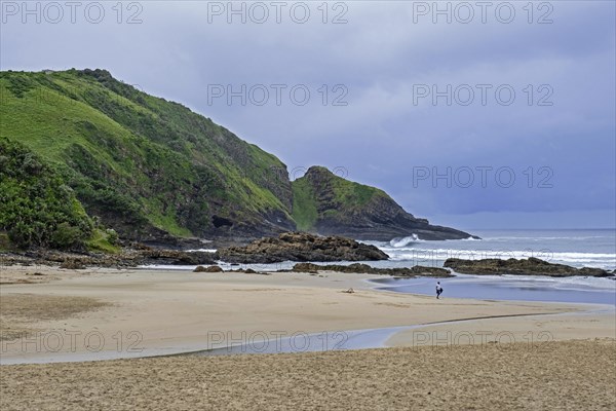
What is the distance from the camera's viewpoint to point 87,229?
190 feet

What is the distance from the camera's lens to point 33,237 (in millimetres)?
49625

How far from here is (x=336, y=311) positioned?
26.3 m

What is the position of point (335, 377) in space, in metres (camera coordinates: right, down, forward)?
(0.61, 3.84, 12.89)

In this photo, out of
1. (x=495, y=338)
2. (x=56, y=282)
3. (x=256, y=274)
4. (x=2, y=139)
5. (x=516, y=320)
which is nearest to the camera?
(x=495, y=338)

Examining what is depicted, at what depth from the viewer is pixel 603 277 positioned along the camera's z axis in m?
53.2

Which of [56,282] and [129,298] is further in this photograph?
[56,282]

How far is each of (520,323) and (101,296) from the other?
61.2 feet

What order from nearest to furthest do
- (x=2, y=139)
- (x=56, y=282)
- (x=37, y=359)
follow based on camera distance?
(x=37, y=359) < (x=56, y=282) < (x=2, y=139)

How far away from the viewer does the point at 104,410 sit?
10023 mm

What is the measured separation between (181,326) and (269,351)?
4.97 metres

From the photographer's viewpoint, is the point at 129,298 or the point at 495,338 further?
the point at 129,298

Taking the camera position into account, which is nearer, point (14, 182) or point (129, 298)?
point (129, 298)

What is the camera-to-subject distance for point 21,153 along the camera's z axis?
60.6 meters

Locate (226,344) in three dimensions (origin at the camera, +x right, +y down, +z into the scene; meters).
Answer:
(-2.52, 4.30, 17.86)

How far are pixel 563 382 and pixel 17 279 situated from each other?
27.8m

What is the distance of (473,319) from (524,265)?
36.7 m

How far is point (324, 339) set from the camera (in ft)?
64.1

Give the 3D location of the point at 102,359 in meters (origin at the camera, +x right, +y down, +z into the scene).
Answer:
(-5.38, 4.01, 15.10)

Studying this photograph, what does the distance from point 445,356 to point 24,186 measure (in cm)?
5177

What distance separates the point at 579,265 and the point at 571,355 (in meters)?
58.1

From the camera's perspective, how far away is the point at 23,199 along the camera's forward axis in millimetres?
53094

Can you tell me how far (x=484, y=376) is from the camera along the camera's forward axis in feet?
43.5
